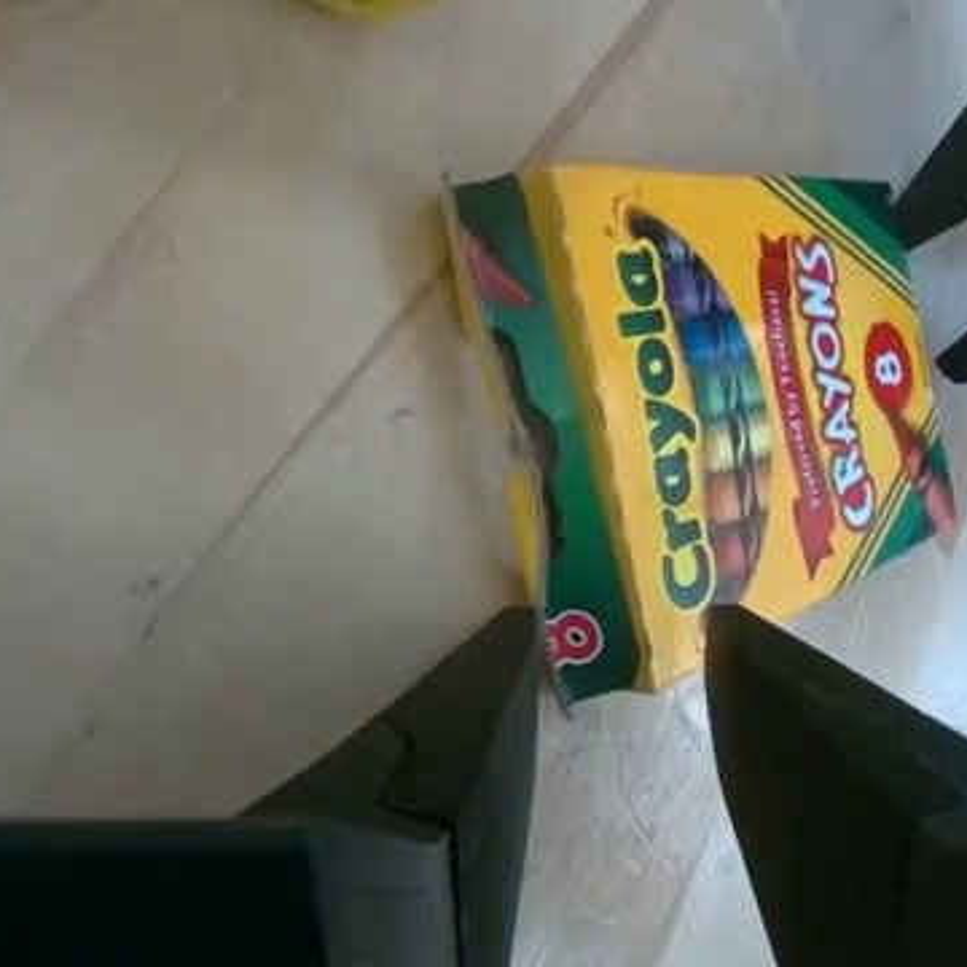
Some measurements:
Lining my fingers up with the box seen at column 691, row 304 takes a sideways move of 0.8 centimeters right.
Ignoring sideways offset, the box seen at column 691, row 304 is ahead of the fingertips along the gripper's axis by 2.0 centimeters.
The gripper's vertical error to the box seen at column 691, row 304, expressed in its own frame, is 3.9 centimeters up.
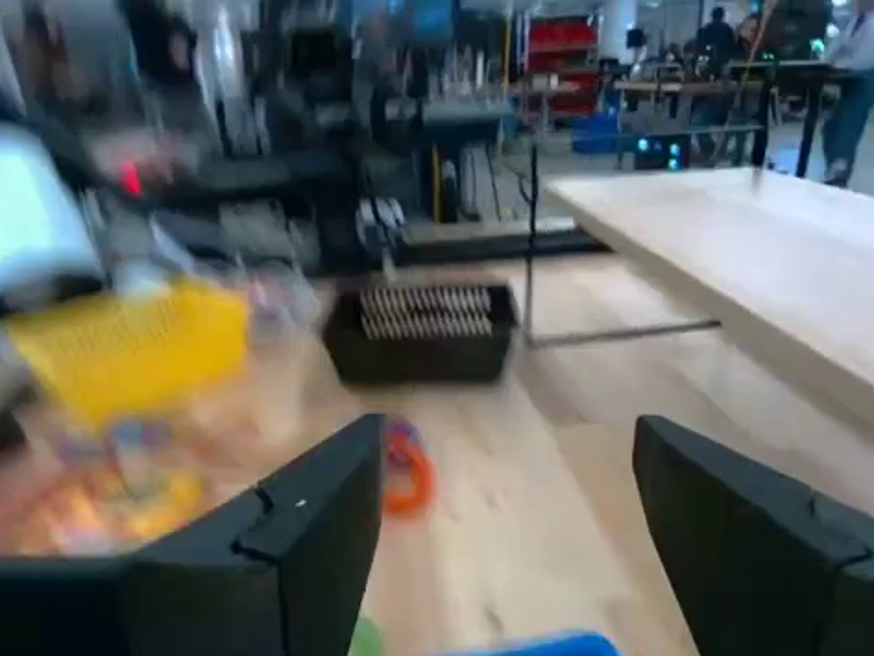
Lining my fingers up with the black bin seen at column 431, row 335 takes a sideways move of 2.9 centimeters left.
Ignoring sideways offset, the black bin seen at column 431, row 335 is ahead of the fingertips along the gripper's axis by 33.2 centimeters.
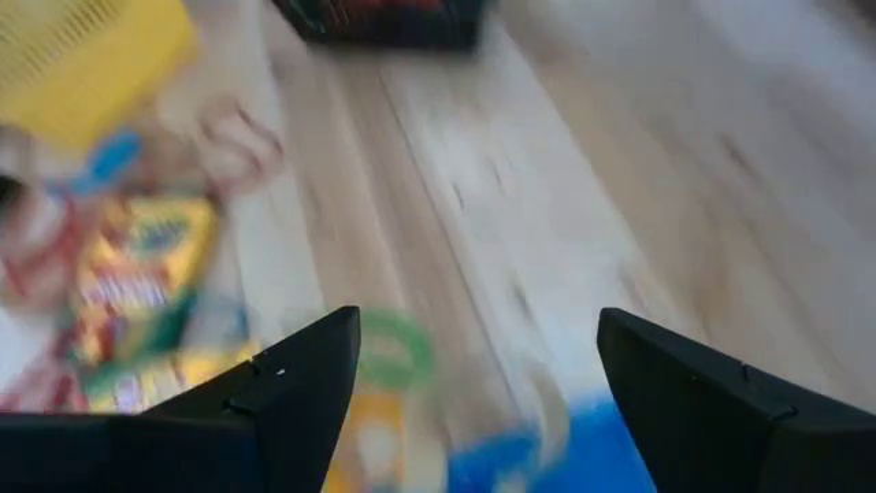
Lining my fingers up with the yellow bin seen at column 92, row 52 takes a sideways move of 24.4 centimeters left.
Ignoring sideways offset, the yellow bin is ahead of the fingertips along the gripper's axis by 22.8 centimeters.
